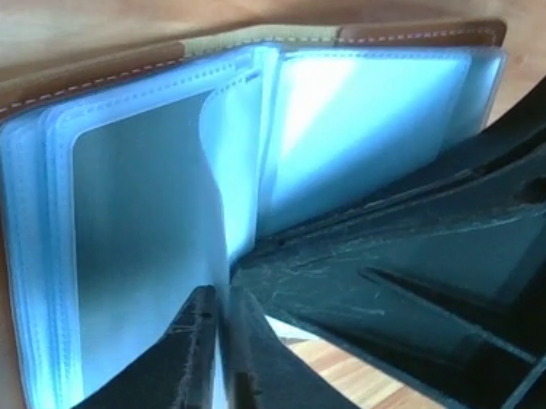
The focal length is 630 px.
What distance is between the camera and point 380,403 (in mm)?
352

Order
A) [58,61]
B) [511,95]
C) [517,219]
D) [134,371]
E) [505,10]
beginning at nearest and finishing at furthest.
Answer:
1. [134,371]
2. [58,61]
3. [517,219]
4. [505,10]
5. [511,95]

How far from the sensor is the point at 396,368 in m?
0.170

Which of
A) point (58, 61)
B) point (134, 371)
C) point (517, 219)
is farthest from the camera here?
point (517, 219)

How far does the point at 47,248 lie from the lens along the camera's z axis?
12.2cm

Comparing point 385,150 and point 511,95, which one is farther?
point 511,95

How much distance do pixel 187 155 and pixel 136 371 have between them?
6.1 centimetres

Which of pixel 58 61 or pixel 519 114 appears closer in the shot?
pixel 58 61

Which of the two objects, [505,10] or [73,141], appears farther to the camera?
[505,10]

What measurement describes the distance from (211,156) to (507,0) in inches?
6.32

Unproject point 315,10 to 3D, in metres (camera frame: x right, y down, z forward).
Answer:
(0.011, -0.050, 0.165)

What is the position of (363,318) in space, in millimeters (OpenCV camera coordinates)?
(24, 31, 170)

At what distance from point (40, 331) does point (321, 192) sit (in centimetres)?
8.1

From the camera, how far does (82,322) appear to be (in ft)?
0.445

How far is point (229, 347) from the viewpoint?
123 millimetres

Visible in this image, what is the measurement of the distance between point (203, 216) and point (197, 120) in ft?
0.080

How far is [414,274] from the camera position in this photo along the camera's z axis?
16.3 cm

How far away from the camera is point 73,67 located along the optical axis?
0.117 meters

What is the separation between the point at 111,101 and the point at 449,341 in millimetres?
110

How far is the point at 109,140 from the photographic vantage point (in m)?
0.124

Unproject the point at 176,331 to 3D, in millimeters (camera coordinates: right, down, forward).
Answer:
(-17, 23, 110)

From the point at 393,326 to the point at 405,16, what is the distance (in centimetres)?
9.6

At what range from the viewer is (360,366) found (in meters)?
0.303
